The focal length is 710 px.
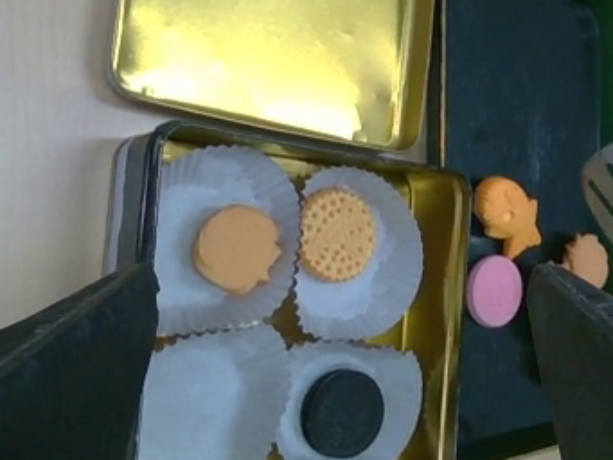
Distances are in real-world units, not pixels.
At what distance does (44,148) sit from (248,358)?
0.430 ft

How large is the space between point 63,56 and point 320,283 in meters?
0.163

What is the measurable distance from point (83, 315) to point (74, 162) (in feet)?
0.696

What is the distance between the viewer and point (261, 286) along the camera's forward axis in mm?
337

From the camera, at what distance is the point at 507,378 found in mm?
450

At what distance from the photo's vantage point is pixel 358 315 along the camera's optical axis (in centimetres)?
37.8

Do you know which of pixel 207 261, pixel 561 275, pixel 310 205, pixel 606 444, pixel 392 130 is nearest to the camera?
pixel 606 444

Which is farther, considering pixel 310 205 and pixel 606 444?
pixel 310 205

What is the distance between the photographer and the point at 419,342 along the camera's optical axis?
0.380m

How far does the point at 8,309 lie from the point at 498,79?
31.3cm

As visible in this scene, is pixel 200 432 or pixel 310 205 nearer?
pixel 200 432

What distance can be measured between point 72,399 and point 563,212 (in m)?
0.424

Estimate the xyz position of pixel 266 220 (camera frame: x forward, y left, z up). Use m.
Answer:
(0.338, 0.018, 0.005)

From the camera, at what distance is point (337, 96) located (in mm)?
382

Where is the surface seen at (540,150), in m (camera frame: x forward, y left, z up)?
(0.464, -0.159, 0.054)

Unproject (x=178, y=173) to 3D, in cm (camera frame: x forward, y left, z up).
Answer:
(31.8, 5.6, 2.5)

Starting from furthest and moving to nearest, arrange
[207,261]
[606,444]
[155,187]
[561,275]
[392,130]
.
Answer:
[392,130] > [207,261] > [155,187] > [561,275] > [606,444]

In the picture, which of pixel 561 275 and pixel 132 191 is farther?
pixel 132 191

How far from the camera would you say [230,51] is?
35.0 centimetres

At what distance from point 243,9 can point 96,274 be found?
0.147 metres

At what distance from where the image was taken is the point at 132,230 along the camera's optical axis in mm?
291

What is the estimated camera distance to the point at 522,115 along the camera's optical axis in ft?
1.491

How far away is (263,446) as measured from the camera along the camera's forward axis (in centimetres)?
33.4
